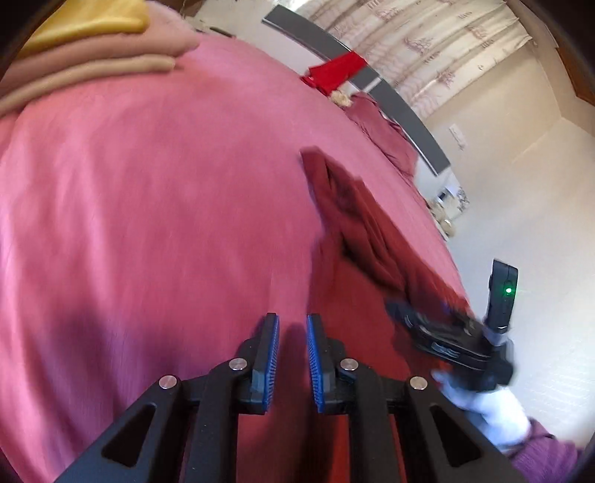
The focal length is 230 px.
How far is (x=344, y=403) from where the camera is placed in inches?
2.52

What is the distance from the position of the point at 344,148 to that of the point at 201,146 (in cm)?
35.8

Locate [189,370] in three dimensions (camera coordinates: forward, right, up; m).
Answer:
(0.079, -0.042, -0.045)

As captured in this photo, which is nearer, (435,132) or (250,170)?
(250,170)

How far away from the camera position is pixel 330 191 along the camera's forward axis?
21.7 centimetres

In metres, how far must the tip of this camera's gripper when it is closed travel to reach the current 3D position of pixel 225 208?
0.08

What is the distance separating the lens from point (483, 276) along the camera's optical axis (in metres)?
1.25

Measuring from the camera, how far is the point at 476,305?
1243 millimetres

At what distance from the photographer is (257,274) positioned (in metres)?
0.13

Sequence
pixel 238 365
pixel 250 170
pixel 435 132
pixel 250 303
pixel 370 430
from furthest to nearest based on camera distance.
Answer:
pixel 435 132 → pixel 250 170 → pixel 250 303 → pixel 238 365 → pixel 370 430

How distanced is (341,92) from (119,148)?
5.021 ft

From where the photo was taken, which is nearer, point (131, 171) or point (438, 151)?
point (131, 171)

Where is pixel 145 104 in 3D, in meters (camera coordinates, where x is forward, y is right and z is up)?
(0.120, -0.115, 0.120)

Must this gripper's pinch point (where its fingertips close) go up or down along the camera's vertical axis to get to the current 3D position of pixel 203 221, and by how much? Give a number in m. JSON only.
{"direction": "up", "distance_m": 0.056}

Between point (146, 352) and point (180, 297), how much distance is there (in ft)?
0.10

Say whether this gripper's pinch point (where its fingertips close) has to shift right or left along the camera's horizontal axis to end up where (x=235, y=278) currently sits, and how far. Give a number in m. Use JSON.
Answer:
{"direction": "left", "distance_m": 0.029}

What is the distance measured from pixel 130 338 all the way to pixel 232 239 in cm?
7.6

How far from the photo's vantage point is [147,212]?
0.09 metres

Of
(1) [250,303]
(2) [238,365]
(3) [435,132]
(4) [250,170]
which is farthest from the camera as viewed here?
(3) [435,132]

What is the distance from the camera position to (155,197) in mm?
101

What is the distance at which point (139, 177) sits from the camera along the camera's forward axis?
0.10m

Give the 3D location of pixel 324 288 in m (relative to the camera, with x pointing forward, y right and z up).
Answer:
(0.151, 0.021, -0.019)

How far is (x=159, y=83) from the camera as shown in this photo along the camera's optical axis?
0.14m

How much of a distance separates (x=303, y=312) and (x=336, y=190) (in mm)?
137

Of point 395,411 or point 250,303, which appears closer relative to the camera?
point 395,411

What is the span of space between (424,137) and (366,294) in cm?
173.1

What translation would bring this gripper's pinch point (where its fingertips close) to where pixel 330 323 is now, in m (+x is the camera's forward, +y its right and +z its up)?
(0.010, 0.023, -0.006)
